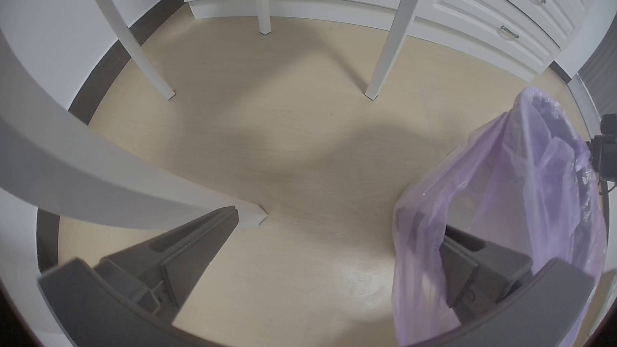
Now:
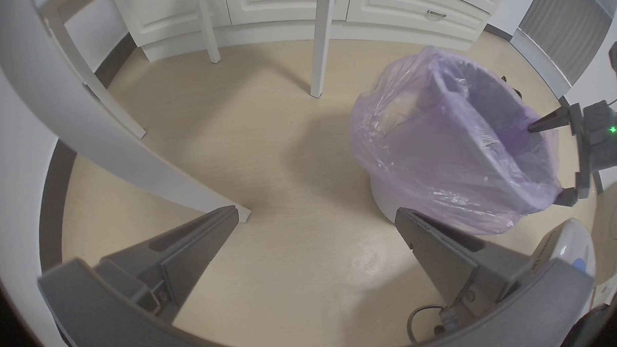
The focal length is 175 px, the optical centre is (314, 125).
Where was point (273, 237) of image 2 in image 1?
[278, 238]
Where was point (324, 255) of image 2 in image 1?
[328, 273]
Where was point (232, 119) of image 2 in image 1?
[267, 96]
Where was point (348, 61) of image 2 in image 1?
[408, 60]
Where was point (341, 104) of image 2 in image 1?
[392, 108]
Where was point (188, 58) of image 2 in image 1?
[235, 22]
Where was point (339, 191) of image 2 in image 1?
[366, 208]
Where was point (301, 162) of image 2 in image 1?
[332, 164]
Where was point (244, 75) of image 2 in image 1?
[291, 51]
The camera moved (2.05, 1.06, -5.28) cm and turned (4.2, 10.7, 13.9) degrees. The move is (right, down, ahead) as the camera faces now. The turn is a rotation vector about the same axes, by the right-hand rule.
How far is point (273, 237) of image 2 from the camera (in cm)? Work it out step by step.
In image 1: (278, 238)
Lens distortion: too large to triangulate
Estimated depth ≈ 26.8 cm
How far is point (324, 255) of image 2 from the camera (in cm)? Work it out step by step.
In image 1: (328, 273)
Lens distortion: too large to triangulate
Estimated depth ≈ 25.6 cm
